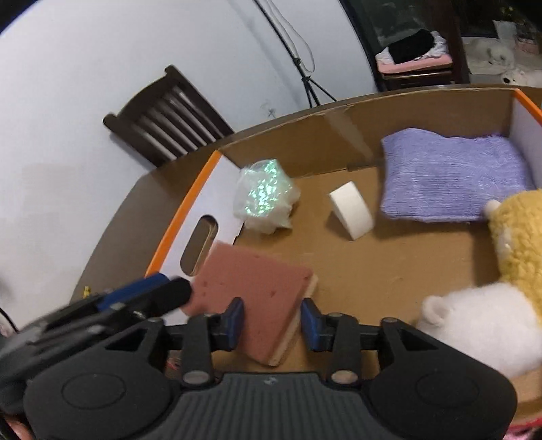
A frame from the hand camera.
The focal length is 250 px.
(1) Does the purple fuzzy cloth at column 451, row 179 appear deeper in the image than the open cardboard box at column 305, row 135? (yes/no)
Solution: No
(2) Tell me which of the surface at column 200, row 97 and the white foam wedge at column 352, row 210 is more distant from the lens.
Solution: The surface at column 200, row 97
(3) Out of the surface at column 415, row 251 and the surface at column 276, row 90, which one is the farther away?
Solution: The surface at column 276, row 90
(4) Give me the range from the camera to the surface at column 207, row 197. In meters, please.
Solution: Around 0.252 metres
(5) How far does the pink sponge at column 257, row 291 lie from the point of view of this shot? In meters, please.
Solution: Around 0.174 metres
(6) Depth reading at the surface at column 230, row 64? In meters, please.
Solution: Around 1.061 metres
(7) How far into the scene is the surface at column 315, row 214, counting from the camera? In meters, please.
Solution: Around 0.234 metres
